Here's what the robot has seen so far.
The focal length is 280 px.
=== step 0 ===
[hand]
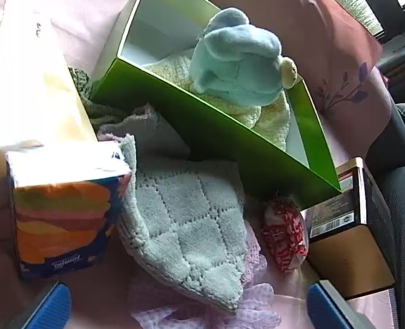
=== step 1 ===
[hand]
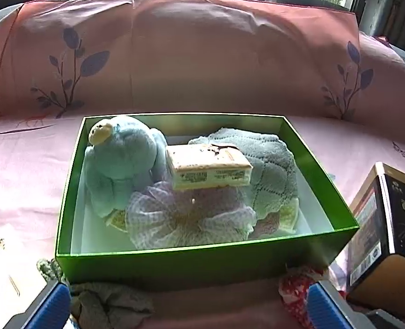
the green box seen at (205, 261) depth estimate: 0.214 m
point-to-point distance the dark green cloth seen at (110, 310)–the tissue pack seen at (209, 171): 0.145 m
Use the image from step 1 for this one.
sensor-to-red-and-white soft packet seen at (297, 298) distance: 0.210 m
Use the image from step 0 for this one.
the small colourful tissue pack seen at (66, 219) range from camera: 0.107 m
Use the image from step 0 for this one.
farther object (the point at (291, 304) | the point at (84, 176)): The point at (291, 304)
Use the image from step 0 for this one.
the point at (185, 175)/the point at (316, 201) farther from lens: The point at (316, 201)
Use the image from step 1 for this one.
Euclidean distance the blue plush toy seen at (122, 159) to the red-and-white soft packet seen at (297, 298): 0.205 m
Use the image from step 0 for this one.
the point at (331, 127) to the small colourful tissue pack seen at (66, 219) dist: 0.703 m
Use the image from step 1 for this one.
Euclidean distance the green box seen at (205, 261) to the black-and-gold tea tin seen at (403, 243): 0.180 m
